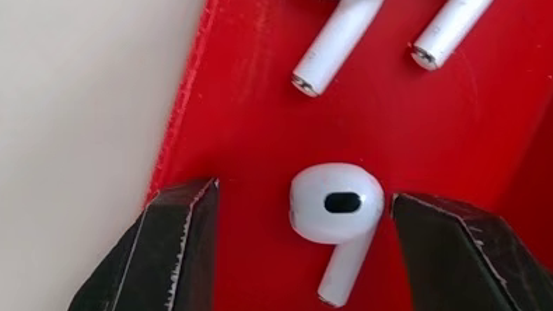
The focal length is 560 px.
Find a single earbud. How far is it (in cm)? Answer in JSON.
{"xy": [336, 222], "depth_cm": 9.9}
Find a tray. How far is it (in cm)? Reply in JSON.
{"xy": [528, 102], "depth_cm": 10.8}
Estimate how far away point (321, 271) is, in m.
0.111
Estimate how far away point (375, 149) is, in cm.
10.7
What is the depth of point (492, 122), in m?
0.108
